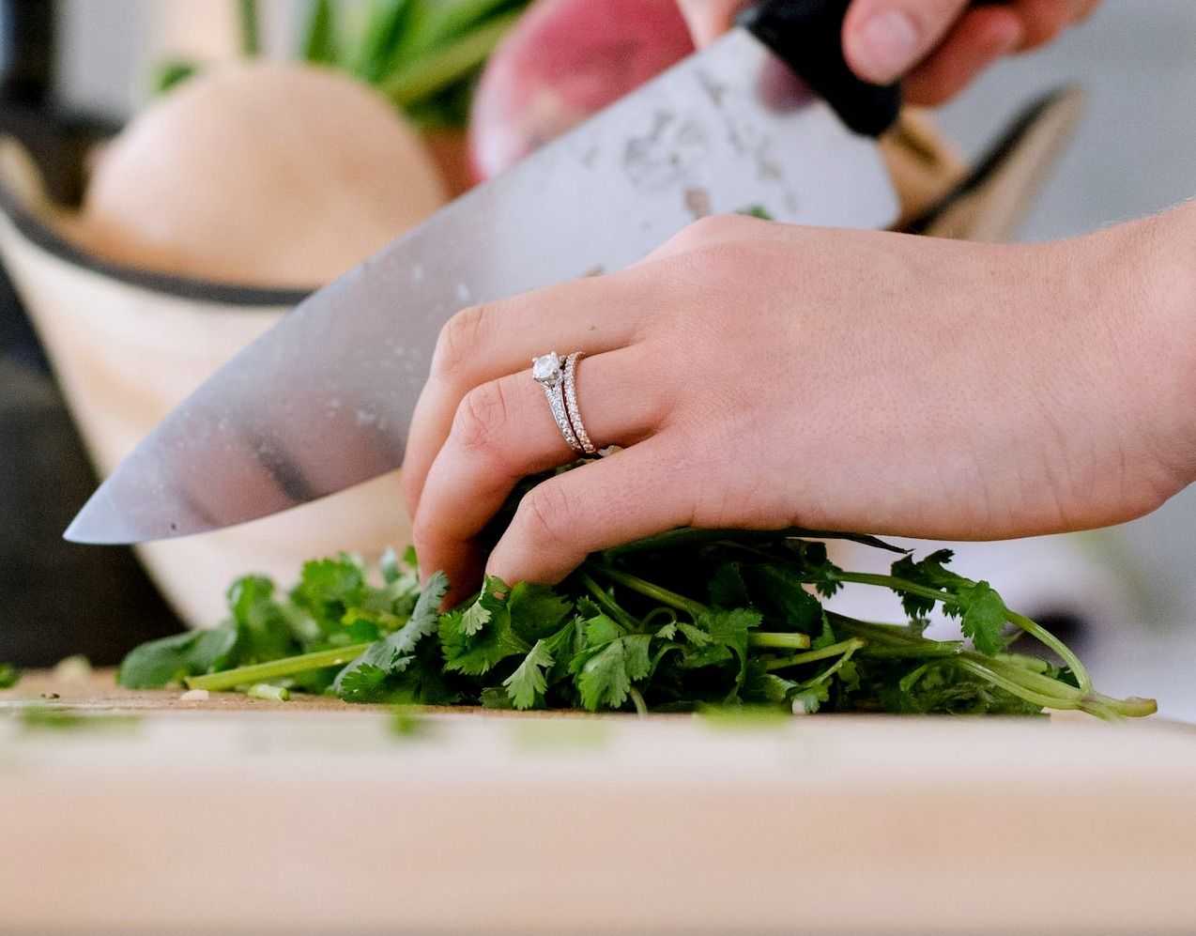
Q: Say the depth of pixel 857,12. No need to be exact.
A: 417 mm
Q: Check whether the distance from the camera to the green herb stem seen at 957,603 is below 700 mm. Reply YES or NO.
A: YES
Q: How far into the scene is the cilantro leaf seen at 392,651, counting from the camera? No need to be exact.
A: 316 mm
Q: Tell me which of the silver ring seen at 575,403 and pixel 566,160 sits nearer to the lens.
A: the silver ring seen at 575,403
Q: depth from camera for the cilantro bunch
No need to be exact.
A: 304 mm
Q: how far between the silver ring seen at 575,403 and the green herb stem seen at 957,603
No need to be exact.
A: 78 mm
